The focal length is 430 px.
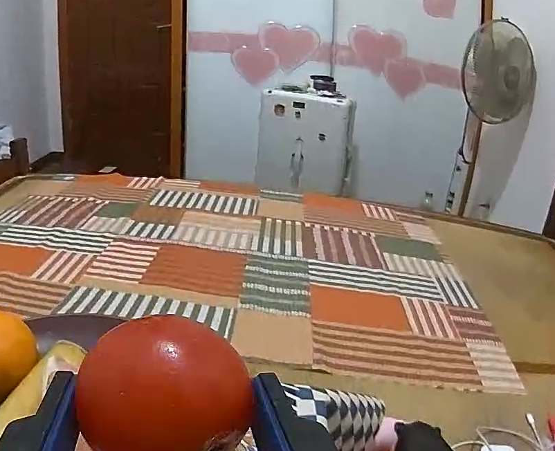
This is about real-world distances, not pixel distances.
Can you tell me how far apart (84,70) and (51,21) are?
43.4 centimetres

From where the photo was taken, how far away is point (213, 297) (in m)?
0.715

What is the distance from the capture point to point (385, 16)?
6.086ft

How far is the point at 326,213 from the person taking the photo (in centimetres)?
118.4

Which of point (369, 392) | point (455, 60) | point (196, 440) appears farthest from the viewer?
point (455, 60)

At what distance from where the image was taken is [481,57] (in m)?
1.411

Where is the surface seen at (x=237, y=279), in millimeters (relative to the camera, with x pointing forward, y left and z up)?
(783, 74, -100)

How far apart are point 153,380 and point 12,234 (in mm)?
945

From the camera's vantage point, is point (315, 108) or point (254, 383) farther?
point (315, 108)

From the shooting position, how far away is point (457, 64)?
191.9 centimetres

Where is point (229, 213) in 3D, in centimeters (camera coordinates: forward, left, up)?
(108.7, 12.2, 3.1)

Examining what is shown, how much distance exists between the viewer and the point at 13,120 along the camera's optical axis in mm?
2119

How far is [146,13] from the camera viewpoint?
237.0 cm

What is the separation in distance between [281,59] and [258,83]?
0.550 feet

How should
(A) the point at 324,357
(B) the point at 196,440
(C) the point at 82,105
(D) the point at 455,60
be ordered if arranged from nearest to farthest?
(B) the point at 196,440 < (A) the point at 324,357 < (D) the point at 455,60 < (C) the point at 82,105

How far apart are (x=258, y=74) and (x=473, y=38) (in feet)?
3.356

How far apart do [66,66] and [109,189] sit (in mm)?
1847

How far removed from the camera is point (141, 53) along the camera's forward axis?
8.089ft

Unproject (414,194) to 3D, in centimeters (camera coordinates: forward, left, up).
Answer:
(215.3, -72.2, 17.1)

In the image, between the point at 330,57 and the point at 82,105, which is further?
the point at 82,105

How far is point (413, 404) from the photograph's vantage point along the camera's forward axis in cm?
53.8

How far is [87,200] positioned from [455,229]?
3.536 ft

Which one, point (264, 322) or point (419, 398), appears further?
point (264, 322)
